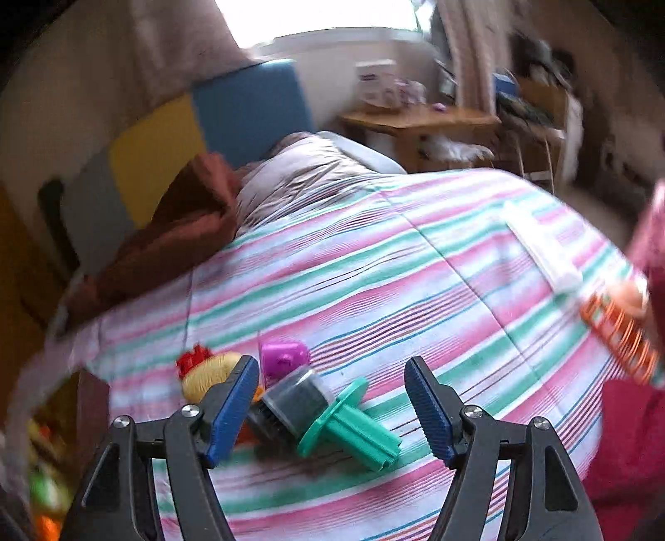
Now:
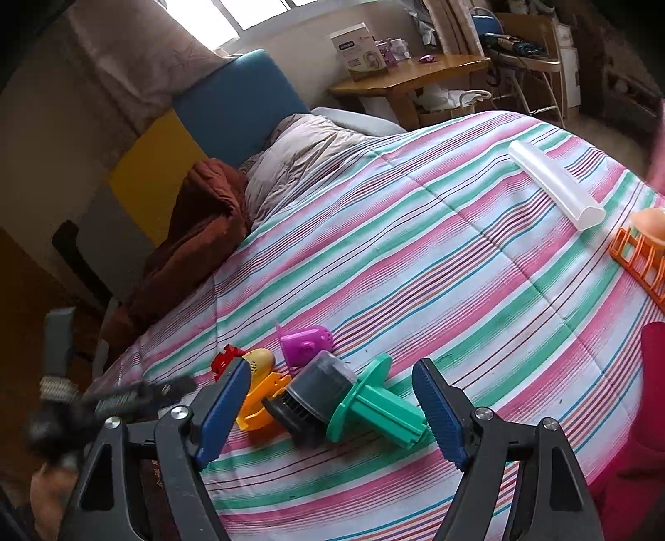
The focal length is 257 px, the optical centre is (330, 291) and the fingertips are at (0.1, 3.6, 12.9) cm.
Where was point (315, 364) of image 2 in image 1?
[295, 377]
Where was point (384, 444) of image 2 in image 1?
[350, 466]
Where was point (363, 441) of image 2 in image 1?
[329, 460]
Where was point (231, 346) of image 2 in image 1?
[201, 345]
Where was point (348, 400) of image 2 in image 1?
[325, 417]
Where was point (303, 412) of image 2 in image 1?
[277, 423]
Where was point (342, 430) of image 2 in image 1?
[313, 446]
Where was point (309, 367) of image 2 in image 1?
[288, 379]
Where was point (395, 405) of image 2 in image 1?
[371, 426]
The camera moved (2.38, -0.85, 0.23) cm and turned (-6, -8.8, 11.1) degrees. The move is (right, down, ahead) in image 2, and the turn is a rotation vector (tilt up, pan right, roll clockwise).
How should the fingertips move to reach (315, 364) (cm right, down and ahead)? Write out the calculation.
Same point in image 1: (295, 377)
Lens distortion: small
Without the rotation = (295, 377) rotated by (6, 8.8, -11.1) degrees = (349, 349)
Parallax in x = 349 − 315 = 34 px
Pixels from centre = 349 − 330 = 19 px
Depth = (focal length × move right − pixels from centre × move ahead) / parallax = (257 × 2.38 − 19 × 0.23) / 34 = (611.66 − 4.37) / 34 = 607.29 / 34 = 17.9 cm
Right of the camera = (x − centre x) × depth / focal length = (315 − 330) × 17.9 / 257 = -1.0 cm
Down from the camera = (y − centre y) × depth / focal length = (364 − 291) × 17.9 / 257 = 5.1 cm
Offset = (right, down, depth) − fingertips = (-1.0, 5.1, 17.9) − (0.1, 3.6, 12.9) = (-1.1, 1.5, 5.0) cm
Would the fingertips close on that exact spot? no
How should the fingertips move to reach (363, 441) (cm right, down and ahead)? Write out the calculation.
Same point in image 1: (329, 460)
Lens distortion: large, but it mostly cancels out here
Without the rotation = (329, 460) rotated by (6, 8.8, -11.1) degrees = (396, 420)
Parallax in x = 396 − 363 = 33 px
Pixels from centre = 396 − 330 = 66 px
Depth = (focal length × move right − pixels from centre × move ahead) / parallax = (257 × 2.38 − 66 × 0.23) / 33 = (611.66 − 15.18) / 33 = 596.48 / 33 = 18.1 cm
Right of the camera ≈ 2.6 cm
Down from the camera ≈ 12.1 cm
Offset = (right, down, depth) − fingertips = (2.6, 12.1, 18.1) − (0.1, 3.6, 12.9) = (2.5, 8.5, 5.2) cm
Would the fingertips close on that exact spot? no
